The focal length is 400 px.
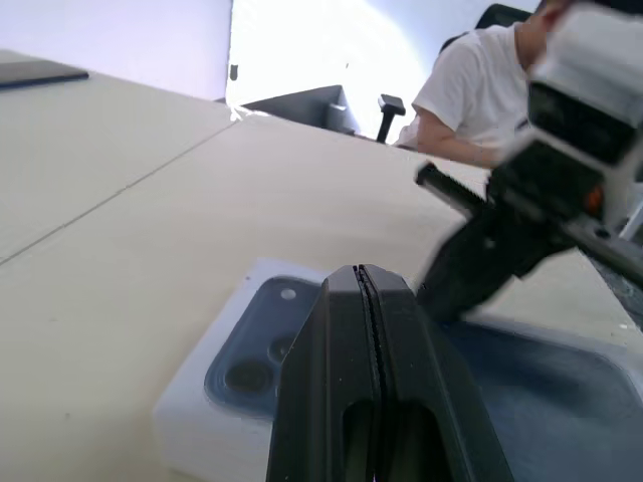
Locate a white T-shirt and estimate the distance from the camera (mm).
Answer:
(482, 90), 948 mm

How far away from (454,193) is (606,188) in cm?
6.4

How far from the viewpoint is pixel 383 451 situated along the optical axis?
2.42 inches

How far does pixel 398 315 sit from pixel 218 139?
0.44 metres

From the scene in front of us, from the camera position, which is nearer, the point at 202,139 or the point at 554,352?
the point at 554,352

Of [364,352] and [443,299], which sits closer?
[364,352]

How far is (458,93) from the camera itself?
951mm

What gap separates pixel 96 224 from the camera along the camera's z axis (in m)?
0.26

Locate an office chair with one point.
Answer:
(502, 15)

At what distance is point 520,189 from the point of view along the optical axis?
0.17 metres

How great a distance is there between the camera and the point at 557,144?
0.527 ft

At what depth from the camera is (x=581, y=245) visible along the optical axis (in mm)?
156

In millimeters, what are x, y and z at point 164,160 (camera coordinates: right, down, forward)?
(-150, -79, 374)

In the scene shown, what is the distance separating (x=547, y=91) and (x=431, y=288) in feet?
0.28

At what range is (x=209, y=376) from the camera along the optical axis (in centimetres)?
13.8

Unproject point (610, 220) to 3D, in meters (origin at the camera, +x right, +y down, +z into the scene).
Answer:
(0.114, -0.009, 0.156)

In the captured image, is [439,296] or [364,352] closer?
[364,352]

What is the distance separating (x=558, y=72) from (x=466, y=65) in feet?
3.02

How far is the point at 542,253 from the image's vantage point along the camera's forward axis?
167 mm
